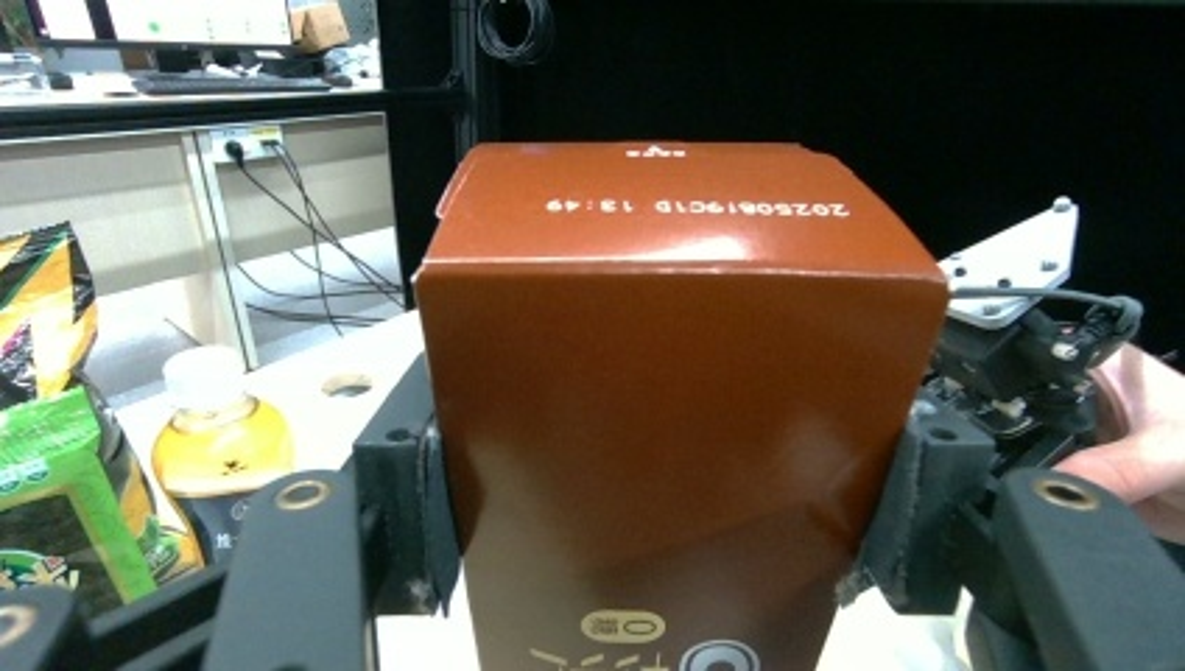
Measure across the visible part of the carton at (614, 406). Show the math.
Physical size ≈ 5.6 cm
Endpoints: (437, 406), (906, 406)
Size in the image = 906 - 437 = 469 px
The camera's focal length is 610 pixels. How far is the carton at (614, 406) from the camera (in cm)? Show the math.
Depth = focal length * physical size / size in the image = 610 * 5.6 / 469 = 7.3 cm
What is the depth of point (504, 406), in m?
0.07
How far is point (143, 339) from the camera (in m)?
1.62
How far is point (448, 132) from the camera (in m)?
1.45
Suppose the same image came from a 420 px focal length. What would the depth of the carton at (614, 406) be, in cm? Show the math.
Depth = focal length * physical size / size in the image = 420 * 5.6 / 469 = 5.0 cm
